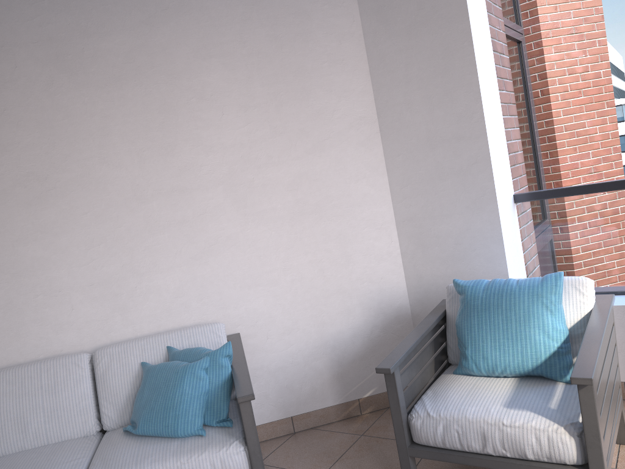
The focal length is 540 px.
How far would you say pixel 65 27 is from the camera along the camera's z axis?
2.73 metres

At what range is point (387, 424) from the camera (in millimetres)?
2981

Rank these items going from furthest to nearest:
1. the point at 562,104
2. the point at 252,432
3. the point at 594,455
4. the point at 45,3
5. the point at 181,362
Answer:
the point at 562,104 → the point at 45,3 → the point at 181,362 → the point at 252,432 → the point at 594,455

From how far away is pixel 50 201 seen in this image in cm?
276

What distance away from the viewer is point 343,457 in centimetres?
272

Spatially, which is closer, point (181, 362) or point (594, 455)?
point (594, 455)

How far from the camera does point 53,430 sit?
253cm

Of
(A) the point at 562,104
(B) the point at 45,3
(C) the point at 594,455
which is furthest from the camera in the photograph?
(A) the point at 562,104

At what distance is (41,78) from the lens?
272 centimetres

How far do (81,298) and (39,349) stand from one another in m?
0.33

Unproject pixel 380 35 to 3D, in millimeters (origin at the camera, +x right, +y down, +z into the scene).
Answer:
(372, -1090, 2960)

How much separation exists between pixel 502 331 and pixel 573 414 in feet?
1.43

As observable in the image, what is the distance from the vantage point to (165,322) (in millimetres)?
2907

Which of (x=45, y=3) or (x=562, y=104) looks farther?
(x=562, y=104)

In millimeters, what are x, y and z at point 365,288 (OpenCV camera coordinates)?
(303, 310, 3109)

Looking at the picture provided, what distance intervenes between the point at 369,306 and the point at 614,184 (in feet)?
4.70

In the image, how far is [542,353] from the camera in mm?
2186

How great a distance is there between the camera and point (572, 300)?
7.65ft

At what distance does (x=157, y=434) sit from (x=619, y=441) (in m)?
2.01

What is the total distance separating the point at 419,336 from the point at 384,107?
1.31 m

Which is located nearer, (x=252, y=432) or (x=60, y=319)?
(x=252, y=432)

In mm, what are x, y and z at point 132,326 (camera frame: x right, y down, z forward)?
(-955, 488, 2876)

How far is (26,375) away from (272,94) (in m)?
1.87
